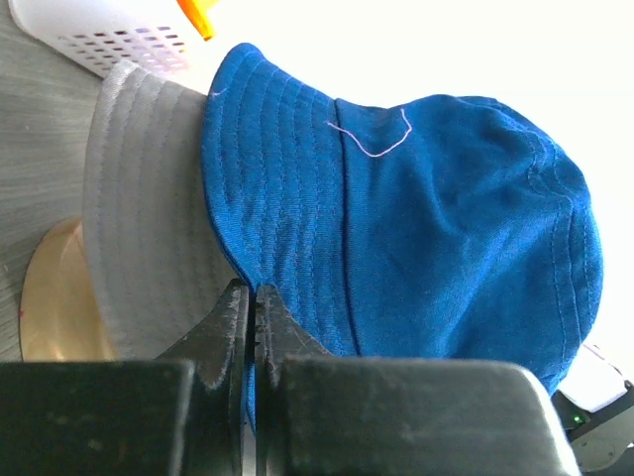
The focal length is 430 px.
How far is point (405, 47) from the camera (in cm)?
74.9
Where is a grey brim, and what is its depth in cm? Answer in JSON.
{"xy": [159, 270], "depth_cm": 16.2}
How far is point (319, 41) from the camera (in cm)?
76.8
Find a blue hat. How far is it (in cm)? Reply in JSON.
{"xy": [404, 210], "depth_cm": 15.8}
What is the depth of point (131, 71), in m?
0.18
